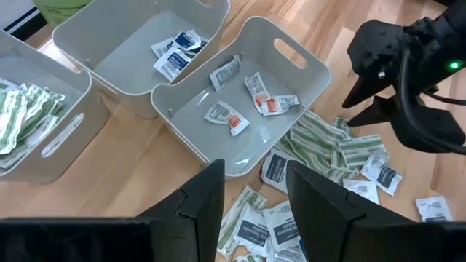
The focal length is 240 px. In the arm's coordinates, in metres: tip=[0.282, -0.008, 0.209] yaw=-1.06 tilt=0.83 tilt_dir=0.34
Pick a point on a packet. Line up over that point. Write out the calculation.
Packet: pixel (222, 115)
Going straight down, the gripper lands at: (212, 220)
Offset right in the image ≈ 0.005 m
Offset up in the image ≈ 0.140 m
Image right, in the arm's axes = (cos(yaw), sin(yaw)) = (cos(-1.06), sin(-1.06)) = (0.489, -0.872)
Image up, in the arm's axes = (-sin(yaw), cos(yaw)) = (0.872, 0.489)
Move = offset right × image right + offset up × image up = 0.005 × (0.489, -0.872) + 0.140 × (0.872, 0.489) = (0.125, 0.064) m
Target = tip + move = (0.282, -0.008) + (0.125, 0.064) = (0.407, 0.056) m
Length of the move = √(0.125² + 0.064²) = 0.140 m
Lined up before moving (within 0.02 m)? 0.140 ≥ 0.02, so no
